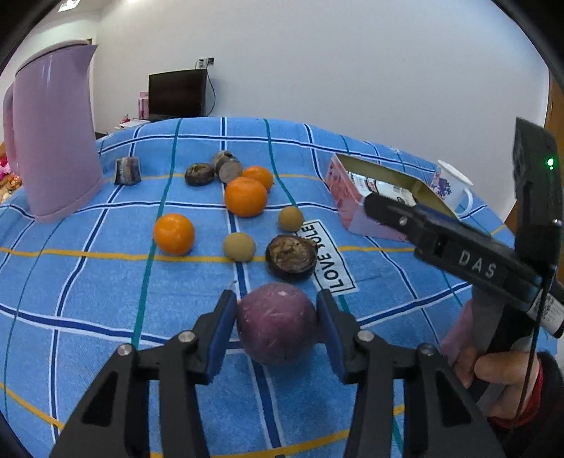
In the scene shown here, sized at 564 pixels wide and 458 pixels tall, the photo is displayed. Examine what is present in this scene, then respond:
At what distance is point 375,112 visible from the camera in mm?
1035

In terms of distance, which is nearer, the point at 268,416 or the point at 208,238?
the point at 268,416

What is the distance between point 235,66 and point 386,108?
3.681 ft

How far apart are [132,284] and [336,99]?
1.416 meters

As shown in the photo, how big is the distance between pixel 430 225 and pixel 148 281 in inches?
7.55

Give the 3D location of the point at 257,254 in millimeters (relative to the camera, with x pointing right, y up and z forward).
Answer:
(-17, -12, 192)

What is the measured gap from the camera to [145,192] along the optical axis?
233 mm

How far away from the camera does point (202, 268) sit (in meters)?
0.169

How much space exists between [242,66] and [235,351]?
5.706ft

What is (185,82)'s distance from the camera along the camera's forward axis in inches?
50.74

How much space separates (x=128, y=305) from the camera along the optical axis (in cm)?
12.8

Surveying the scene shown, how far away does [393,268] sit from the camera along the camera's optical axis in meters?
0.198

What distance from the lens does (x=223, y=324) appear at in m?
0.086

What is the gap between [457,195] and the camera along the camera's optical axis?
1.066ft

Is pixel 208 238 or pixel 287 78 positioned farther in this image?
pixel 287 78

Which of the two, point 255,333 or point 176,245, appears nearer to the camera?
point 255,333

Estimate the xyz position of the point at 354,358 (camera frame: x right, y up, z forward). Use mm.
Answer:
(28, -42, 66)

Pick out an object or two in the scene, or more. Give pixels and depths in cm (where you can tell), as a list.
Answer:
- round purple fruit [277, 322]: 8.9 cm
- dark halved fruit [290, 258]: 16.6 cm
- tall lilac kettle [53, 134]
